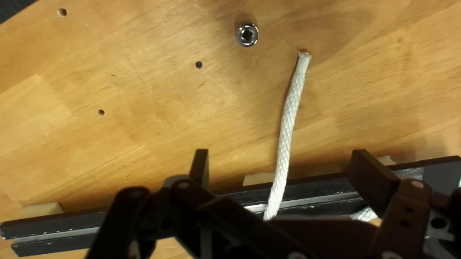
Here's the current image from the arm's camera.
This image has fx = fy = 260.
From the image, the width of the small metal socket is estimated at 3 cm.
The bar lies at roughly 37 cm from the camera.
